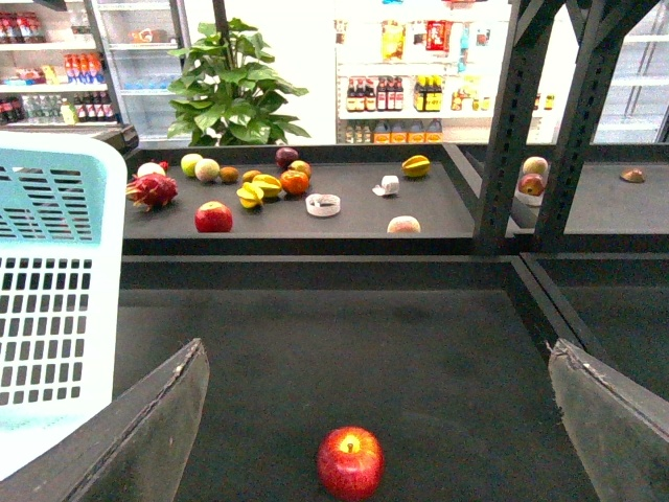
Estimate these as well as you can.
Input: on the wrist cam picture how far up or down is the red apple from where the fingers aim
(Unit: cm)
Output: 35.7 cm down
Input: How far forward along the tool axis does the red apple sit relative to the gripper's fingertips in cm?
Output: approx. 20.7 cm
